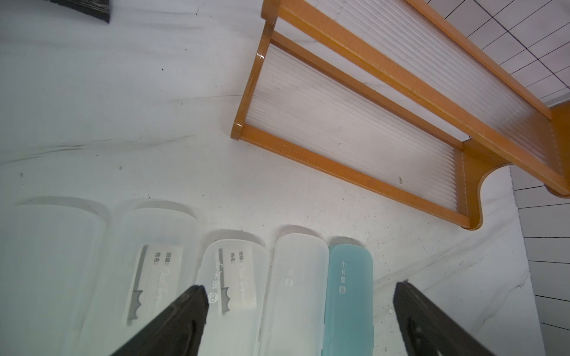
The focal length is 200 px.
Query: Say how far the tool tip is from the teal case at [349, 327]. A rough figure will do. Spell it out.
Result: Two hundred twenty-eight millimetres
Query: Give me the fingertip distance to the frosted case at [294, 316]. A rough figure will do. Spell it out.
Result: One hundred ninety-three millimetres
